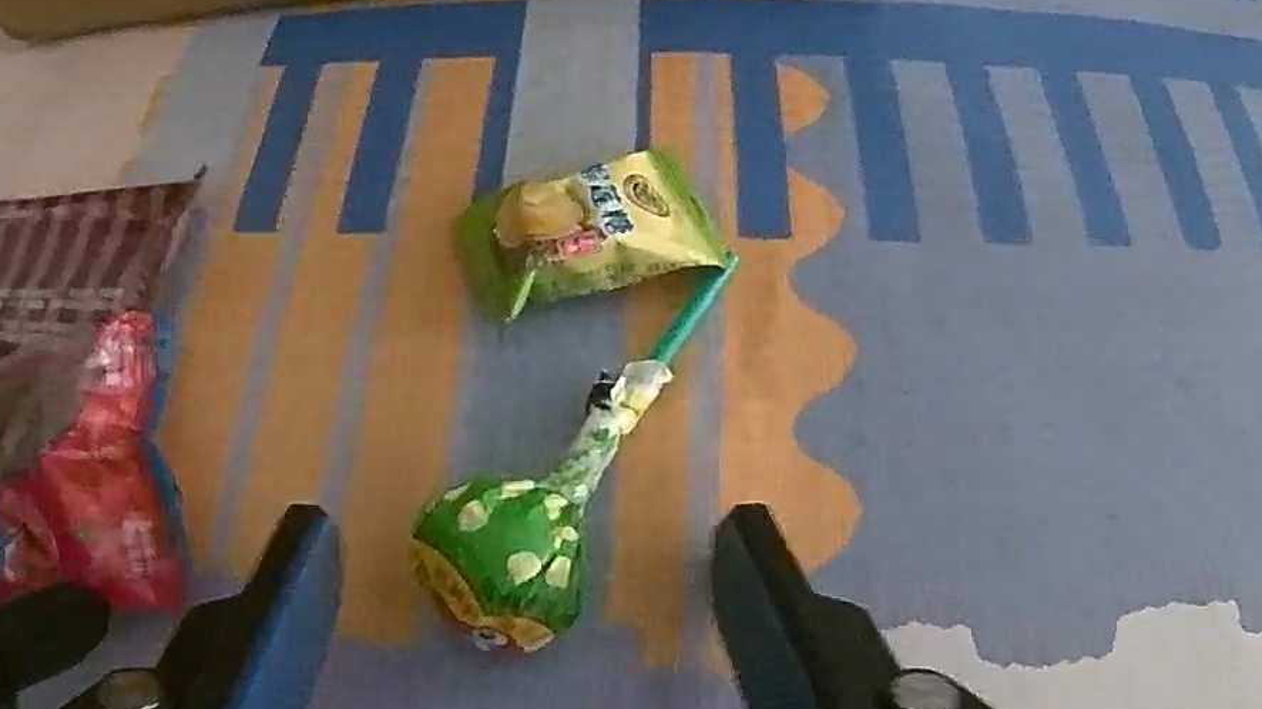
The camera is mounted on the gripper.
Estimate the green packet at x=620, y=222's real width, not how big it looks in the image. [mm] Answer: That'd be about 20 mm.
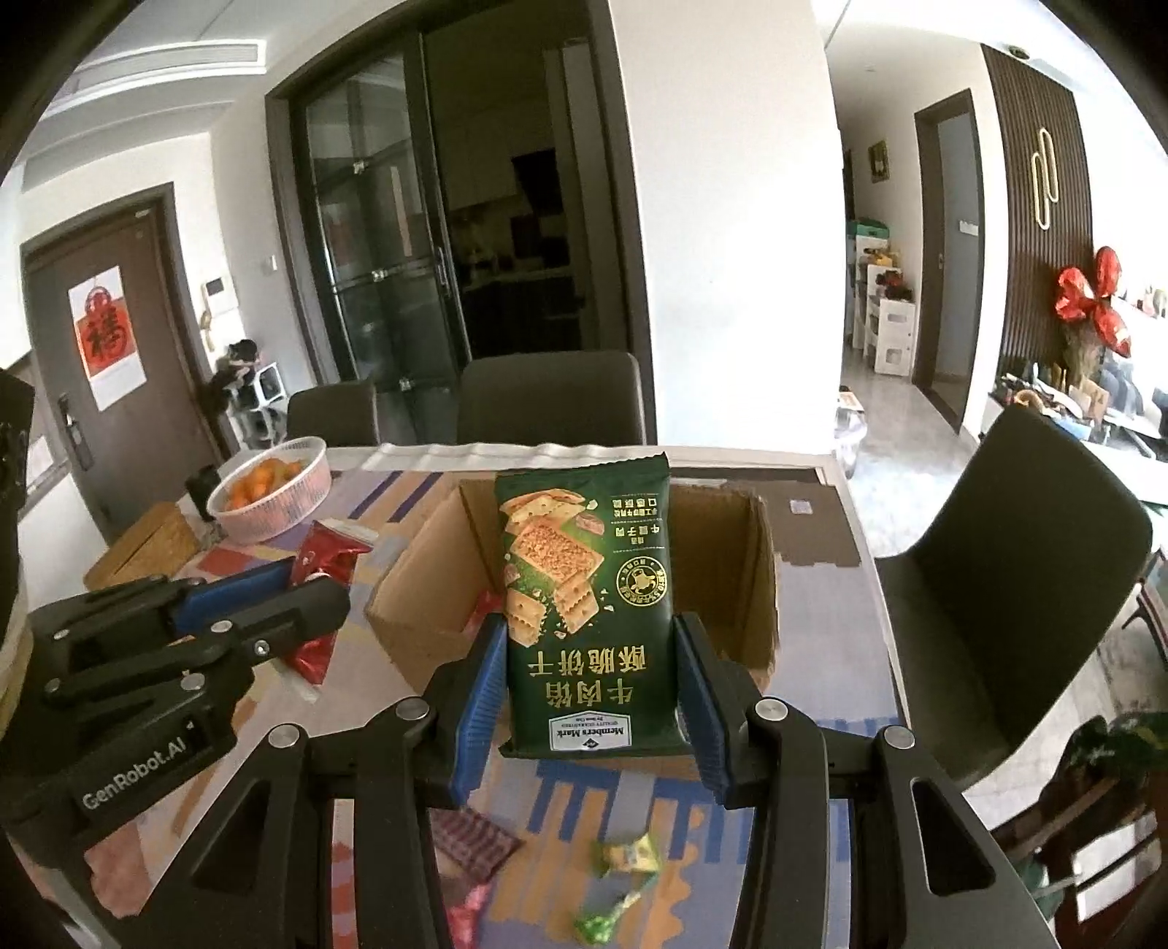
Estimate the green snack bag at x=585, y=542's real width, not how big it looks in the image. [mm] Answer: That'd be about 42 mm.
